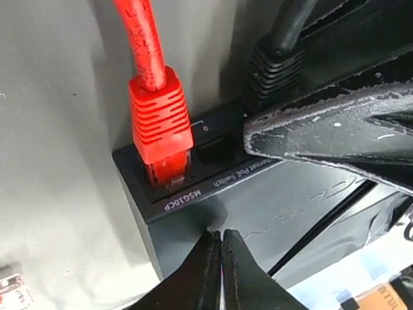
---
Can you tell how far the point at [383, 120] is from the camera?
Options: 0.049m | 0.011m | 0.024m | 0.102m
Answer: 0.102m
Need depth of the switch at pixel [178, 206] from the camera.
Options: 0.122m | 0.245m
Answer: 0.122m
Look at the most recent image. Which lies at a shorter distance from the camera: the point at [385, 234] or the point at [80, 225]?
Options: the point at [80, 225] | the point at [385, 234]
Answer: the point at [80, 225]
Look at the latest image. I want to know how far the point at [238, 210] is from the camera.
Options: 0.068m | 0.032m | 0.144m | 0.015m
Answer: 0.144m
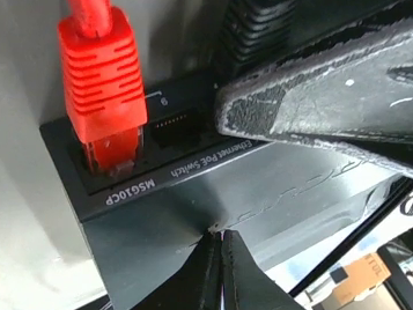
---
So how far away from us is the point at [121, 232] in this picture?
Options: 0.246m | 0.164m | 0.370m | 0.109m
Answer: 0.109m
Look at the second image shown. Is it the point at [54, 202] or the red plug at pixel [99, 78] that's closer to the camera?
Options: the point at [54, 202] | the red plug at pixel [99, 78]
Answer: the red plug at pixel [99, 78]
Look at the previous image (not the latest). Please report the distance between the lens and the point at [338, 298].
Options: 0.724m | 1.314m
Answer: 0.724m
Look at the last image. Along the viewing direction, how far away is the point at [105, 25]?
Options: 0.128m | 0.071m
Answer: 0.071m
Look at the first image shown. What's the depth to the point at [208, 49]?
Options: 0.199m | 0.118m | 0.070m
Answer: 0.118m
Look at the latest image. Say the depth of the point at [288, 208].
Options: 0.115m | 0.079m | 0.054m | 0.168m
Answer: 0.168m
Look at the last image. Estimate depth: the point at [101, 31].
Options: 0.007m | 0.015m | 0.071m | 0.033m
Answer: 0.071m
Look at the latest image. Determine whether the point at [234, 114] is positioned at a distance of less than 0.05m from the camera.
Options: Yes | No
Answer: No
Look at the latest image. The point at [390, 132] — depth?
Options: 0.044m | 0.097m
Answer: 0.097m
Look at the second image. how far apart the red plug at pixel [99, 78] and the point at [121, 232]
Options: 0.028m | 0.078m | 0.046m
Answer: 0.046m
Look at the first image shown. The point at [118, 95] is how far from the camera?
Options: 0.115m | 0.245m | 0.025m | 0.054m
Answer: 0.115m
